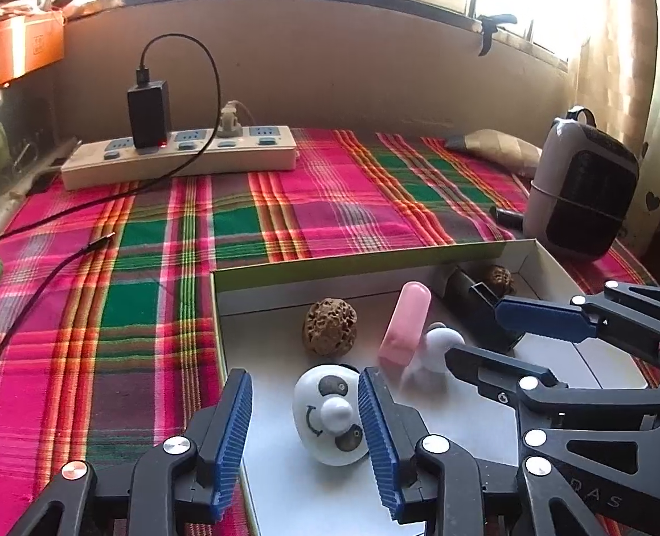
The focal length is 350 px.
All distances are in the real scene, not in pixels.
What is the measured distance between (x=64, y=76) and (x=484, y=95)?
69.1 cm

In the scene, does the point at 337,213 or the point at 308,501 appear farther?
the point at 337,213

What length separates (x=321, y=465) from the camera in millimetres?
137

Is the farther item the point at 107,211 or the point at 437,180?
the point at 437,180

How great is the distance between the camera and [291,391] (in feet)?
0.54

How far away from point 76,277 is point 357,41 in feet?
1.60

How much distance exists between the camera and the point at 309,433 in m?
0.13

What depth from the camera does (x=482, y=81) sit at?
0.52m

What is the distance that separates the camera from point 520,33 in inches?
18.78

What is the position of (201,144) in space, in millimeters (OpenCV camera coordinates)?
(-130, -130, 329)

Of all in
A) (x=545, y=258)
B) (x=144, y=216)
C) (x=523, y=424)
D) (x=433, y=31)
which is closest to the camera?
(x=523, y=424)

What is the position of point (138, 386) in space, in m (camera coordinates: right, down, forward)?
(-0.097, 0.060, 0.152)

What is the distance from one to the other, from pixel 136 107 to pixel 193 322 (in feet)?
0.80

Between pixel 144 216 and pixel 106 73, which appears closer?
pixel 144 216

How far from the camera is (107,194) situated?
28.8 centimetres

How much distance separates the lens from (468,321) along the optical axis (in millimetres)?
202

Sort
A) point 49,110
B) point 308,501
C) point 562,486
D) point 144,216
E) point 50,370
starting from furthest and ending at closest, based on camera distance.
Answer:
1. point 49,110
2. point 144,216
3. point 50,370
4. point 308,501
5. point 562,486

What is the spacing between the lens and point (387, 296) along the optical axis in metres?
0.22

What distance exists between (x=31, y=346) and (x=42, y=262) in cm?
8.6

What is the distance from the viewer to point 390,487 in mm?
69

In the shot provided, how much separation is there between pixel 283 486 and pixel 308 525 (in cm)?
2.1

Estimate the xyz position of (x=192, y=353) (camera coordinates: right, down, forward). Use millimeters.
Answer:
(-73, 45, 172)

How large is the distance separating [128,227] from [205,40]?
1.101ft
